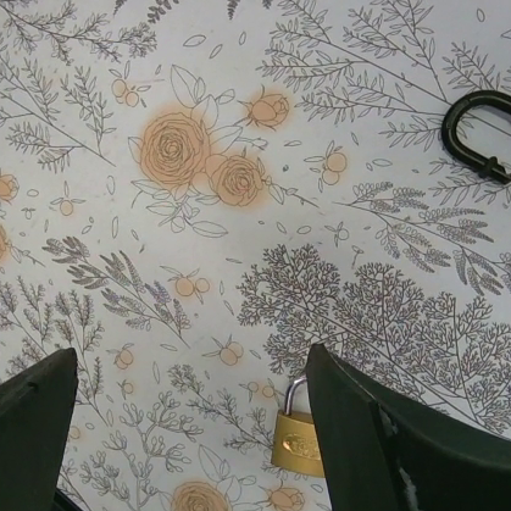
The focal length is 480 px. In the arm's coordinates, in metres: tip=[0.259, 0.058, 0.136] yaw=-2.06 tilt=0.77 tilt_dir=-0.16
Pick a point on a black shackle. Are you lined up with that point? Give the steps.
Black shackle: pixel (483, 123)
Where the gripper would land if lowered vertically: (261, 301)
Gap right in the picture ≈ 0.103 m
Gap up in the picture ≈ 0.090 m
Picture right, in the arm's axes = (cos(yaw), sin(yaw)) = (cos(-2.06), sin(-2.06)) = (-0.470, -0.883)
Picture up, in the arm's axes = (-sin(yaw), cos(yaw)) = (0.883, -0.470)
Move = gap right × picture right + gap up × picture up = 0.103 × (-0.470, -0.883) + 0.090 × (0.883, -0.470) = (0.031, -0.133) m
Goal = tip + move = (0.259, 0.058) + (0.031, -0.133) = (0.290, -0.075) m
Distance to move = √(0.031² + (-0.133)²) = 0.137 m
Lined up (within 0.02 m)? 0.137 ≥ 0.02, so no
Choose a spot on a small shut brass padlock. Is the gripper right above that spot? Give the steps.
Small shut brass padlock: pixel (295, 440)
Where the gripper would land if lowered vertically: (261, 301)
Gap right in the picture ≈ 0.022 m
Gap up in the picture ≈ -0.075 m
Picture right, in the arm's axes = (cos(yaw), sin(yaw)) = (cos(-2.06), sin(-2.06)) = (-0.470, -0.883)
Picture up, in the arm's axes = (-sin(yaw), cos(yaw)) = (0.883, -0.470)
Move = gap right × picture right + gap up × picture up = 0.022 × (-0.470, -0.883) + (-0.075) × (0.883, -0.470) = (-0.077, 0.016) m
Goal = tip + move = (0.259, 0.058) + (-0.077, 0.016) = (0.182, 0.074) m
Distance to move = √((-0.077)² + 0.016²) = 0.079 m
Lined up (within 0.02 m)? 0.079 ≥ 0.02, so no
